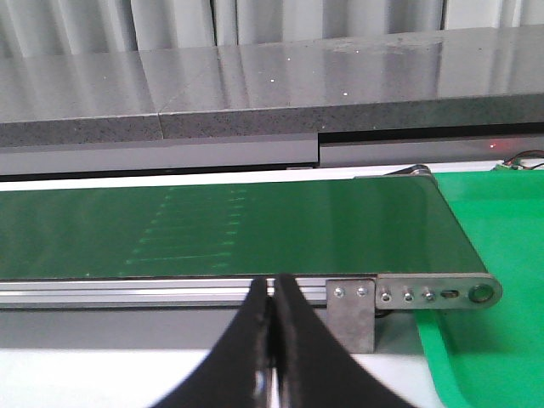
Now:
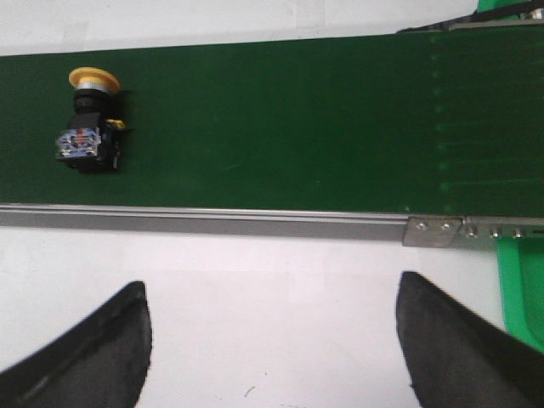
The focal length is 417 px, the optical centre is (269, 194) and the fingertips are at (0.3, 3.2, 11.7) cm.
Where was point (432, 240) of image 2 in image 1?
[356, 330]
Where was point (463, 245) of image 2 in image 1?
[390, 349]
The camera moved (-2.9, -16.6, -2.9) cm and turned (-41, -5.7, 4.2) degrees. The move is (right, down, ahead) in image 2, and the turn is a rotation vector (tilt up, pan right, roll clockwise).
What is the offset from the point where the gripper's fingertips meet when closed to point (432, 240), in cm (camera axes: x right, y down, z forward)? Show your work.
In image 1: (356, 330)
Lens distortion: small
With the camera's turn undone = (356, 330) rotated by (41, 5.7, -4.2) degrees = (405, 8)
Disparity in y = 8 − 240 = -232 px
Pixels from centre = 8 − 194 = -186 px
Depth = (focal length × move down − pixels from centre × move ahead) ÷ disparity = (417 × (-16.6) − (-186) × (-2.9)) ÷ (-232) = (-6922.2 − 539.4) ÷ (-232) = -7461.6 ÷ (-232) = 32.2 cm
Right of the camera = (x − centre x) × depth ÷ focal length = (432 − 269) × 32.2 ÷ 417 = 12.6 cm
Down from the camera = (y − centre y) × depth ÷ focal length = (240 − 194) × 32.2 ÷ 417 = 3.6 cm
Offset = (right, down, depth) − fingertips = (12.6, 3.6, 32.2) − (0.3, 3.2, 11.7) = (12.3, 0.4, 20.5) cm
Between the fingers? no
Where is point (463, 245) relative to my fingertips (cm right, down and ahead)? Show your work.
In image 1: (390, 349)
Lens distortion: small
With the camera's turn undone = (390, 349) rotated by (41, 5.7, -4.2) degrees = (439, 25)
Disparity in y = 25 − 245 = -220 px
Pixels from centre = 25 − 194 = -169 px
Depth = (focal length × move down − pixels from centre × move ahead) ÷ disparity = (417 × (-16.6) − (-169) × (-2.9)) ÷ (-220) = (-6922.2 − 490.1) ÷ (-220) = -7412.3 ÷ (-220) = 33.7 cm
Right of the camera ≈ 15.5 cm
Down from the camera ≈ 4.1 cm
Offset = (right, down, depth) − fingertips = (15.5, 4.1, 33.7) − (0.3, 3.2, 11.7) = (15.2, 0.9, 22.0) cm
Between the fingers? no
